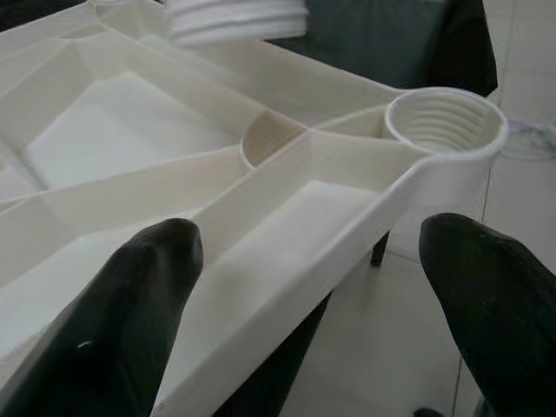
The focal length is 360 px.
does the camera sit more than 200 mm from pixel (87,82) yes
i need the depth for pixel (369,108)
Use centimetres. 19.5 cm
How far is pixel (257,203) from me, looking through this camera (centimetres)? 16.5 cm
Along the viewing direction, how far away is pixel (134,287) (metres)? 0.065 m
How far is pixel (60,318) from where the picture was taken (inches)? 2.4 in
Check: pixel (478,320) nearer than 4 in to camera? yes
